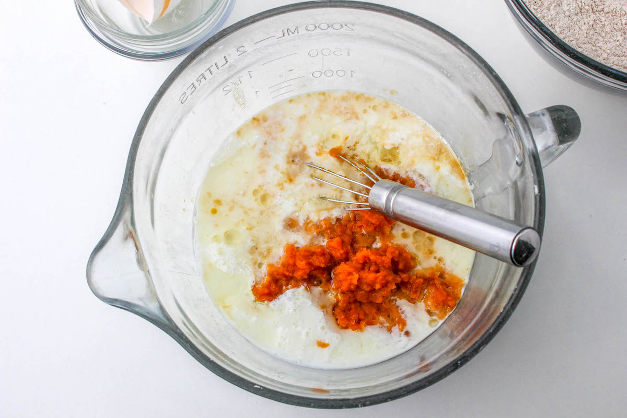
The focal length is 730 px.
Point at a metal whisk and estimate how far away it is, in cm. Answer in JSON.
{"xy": [442, 217], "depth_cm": 36.3}
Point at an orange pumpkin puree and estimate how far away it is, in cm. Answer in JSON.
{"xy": [361, 271], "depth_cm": 42.4}
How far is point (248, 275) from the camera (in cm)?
45.9
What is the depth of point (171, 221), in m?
0.470
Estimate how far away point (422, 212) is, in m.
0.373
